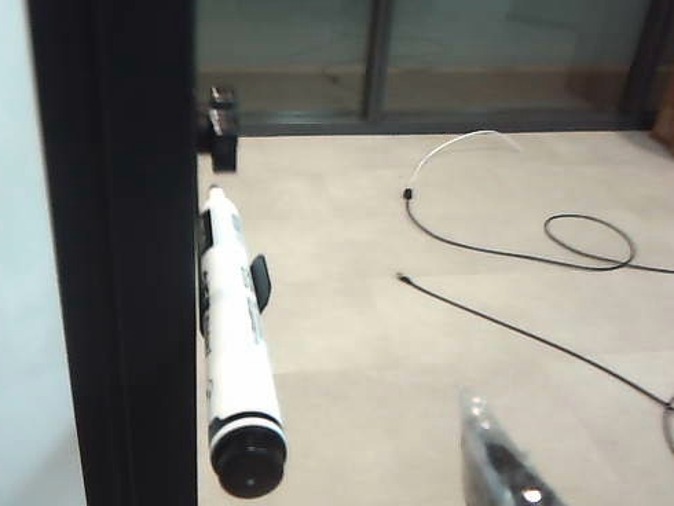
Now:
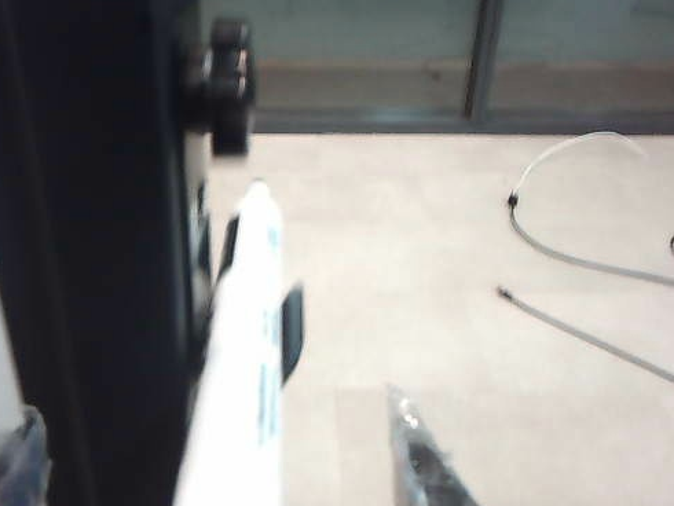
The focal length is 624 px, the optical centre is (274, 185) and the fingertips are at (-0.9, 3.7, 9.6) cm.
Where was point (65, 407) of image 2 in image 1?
[116, 341]
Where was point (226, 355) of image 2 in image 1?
[226, 293]
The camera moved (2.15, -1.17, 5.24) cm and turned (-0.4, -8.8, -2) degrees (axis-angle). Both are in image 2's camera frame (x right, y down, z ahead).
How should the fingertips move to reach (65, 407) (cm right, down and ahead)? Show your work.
Same point in image 1: (116, 341)
Lens distortion: small
Corrected for the turn = (116, 341) rotated by (0.4, 8.8, 2) degrees = (210, 328)
Parallax in x = 210 - 65 = 145 px
Pixels from centre = 210 - 274 = -64 px
Depth = (focal length * move right - pixels from centre * move ahead) / parallax = (624 * 2.15 - (-64) * 5.24) / 145 = (1341.6 - (-335.36)) / 145 = 1676.96 / 145 = 11.6 cm
Right of the camera = (x - centre x) * depth / focal length = (65 - 274) * 11.6 / 624 = -3.9 cm
Down from the camera = (y - centre y) * depth / focal length = (407 - 185) * 11.6 / 624 = 4.1 cm
Offset = (right, down, depth) - fingertips = (-3.9, 4.1, 11.6) - (-0.9, 3.7, 9.6) = (-3.0, 0.4, 2.0) cm
Between the fingers? maybe
